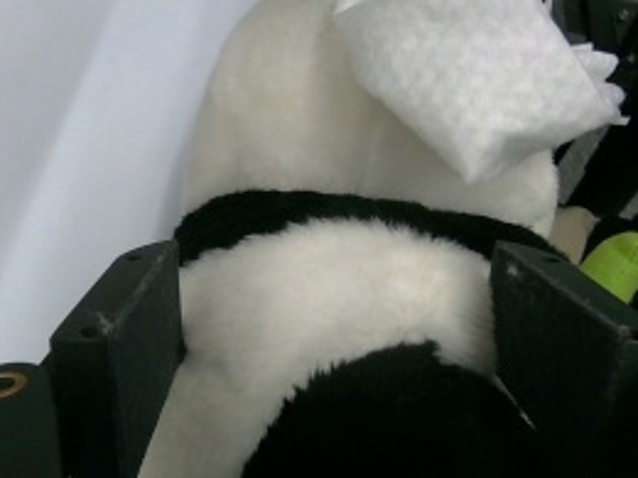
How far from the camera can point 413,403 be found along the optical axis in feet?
0.343

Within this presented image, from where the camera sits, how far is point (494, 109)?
0.356ft

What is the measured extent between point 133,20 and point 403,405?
269 millimetres

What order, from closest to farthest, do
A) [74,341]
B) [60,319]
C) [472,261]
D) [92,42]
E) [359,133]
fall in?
[74,341], [472,261], [359,133], [60,319], [92,42]

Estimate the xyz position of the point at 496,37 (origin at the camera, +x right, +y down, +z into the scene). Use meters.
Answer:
(0.036, -0.041, 0.111)

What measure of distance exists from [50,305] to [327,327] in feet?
0.518

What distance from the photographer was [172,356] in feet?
0.316

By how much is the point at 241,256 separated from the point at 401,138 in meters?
0.051

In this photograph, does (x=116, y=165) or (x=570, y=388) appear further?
(x=116, y=165)

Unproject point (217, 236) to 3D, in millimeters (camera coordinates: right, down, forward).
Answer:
(-26, -1, 131)

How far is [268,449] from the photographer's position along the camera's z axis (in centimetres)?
10.6

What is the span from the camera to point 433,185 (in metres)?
0.140

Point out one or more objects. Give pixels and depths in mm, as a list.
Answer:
- panda plush (332, 280): 120 mm

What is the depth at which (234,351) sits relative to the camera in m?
0.112

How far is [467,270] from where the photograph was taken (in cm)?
11.2

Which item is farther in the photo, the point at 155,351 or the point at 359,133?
the point at 359,133

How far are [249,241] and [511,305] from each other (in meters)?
0.061

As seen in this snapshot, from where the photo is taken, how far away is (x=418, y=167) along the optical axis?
13.9 cm
